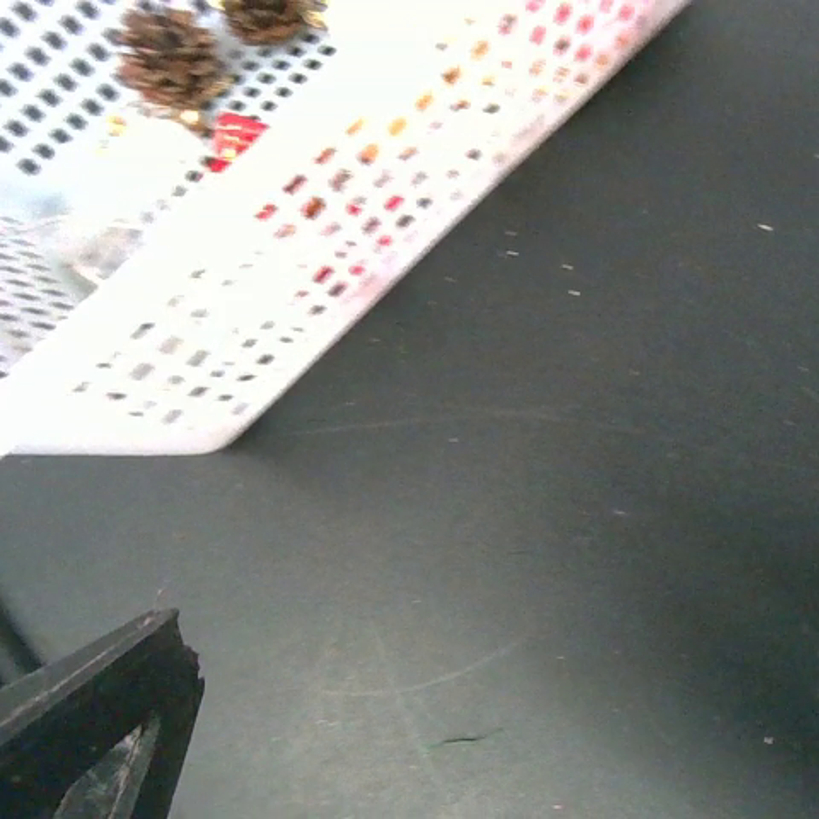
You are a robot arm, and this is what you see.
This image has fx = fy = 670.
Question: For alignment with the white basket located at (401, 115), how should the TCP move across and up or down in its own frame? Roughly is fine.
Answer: left: 0.03 meters, up: 0.07 meters

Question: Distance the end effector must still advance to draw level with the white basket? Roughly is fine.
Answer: 0.12 meters

